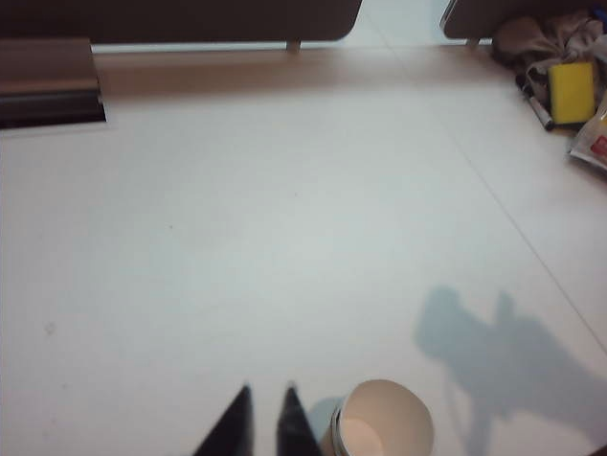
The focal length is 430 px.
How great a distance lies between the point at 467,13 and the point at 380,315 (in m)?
0.641

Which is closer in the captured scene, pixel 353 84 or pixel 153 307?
pixel 153 307

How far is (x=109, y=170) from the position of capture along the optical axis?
1.781 feet

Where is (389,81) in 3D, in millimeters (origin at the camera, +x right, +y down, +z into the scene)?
(154, -262, 781)

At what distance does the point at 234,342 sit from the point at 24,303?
0.679 ft

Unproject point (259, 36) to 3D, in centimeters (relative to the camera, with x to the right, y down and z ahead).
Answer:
(-7.1, -31.2, 71.6)

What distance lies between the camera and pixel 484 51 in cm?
92.1

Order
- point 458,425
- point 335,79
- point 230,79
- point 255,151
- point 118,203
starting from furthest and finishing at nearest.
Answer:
1. point 335,79
2. point 230,79
3. point 255,151
4. point 118,203
5. point 458,425

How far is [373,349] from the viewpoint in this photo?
1.570 feet

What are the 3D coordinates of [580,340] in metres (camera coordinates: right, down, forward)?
(0.348, 0.142, 0.542)

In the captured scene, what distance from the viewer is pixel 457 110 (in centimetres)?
77.5

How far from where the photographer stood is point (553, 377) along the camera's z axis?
0.504 m

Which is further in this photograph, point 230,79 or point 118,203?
point 230,79

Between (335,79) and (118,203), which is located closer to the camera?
(118,203)

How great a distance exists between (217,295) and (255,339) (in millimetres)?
64

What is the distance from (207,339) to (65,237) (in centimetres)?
19.4

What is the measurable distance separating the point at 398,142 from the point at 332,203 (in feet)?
0.604

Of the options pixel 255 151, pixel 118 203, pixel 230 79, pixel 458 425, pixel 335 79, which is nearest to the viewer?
pixel 458 425

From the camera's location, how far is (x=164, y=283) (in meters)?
0.473

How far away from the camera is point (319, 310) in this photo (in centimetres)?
49.2

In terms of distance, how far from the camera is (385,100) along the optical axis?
74.8cm

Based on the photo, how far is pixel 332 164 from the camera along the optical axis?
63.1 centimetres

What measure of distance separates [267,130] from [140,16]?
0.777 ft
